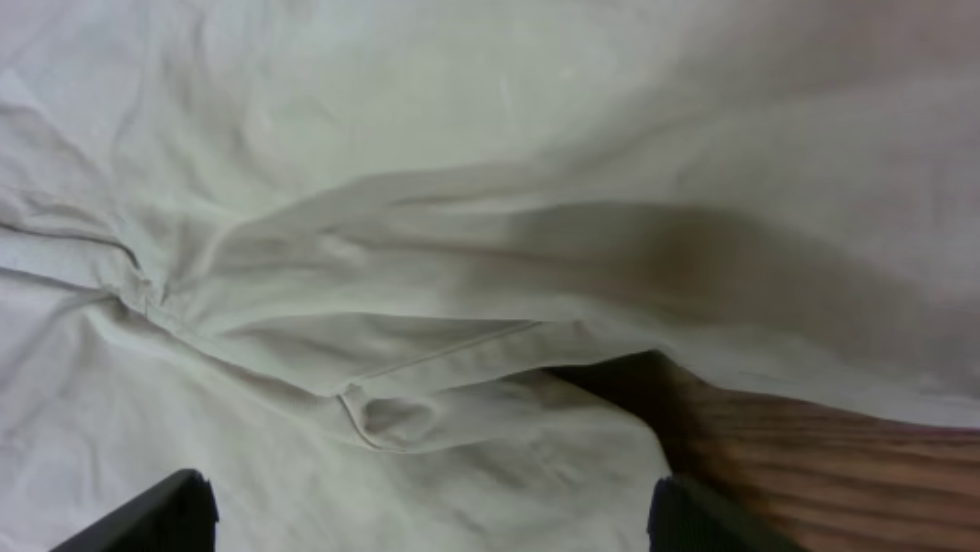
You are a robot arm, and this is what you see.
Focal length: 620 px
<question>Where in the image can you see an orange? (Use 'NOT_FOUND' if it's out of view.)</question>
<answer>NOT_FOUND</answer>
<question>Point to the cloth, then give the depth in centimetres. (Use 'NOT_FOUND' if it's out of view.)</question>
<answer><401, 191>, 20.5 centimeters</answer>
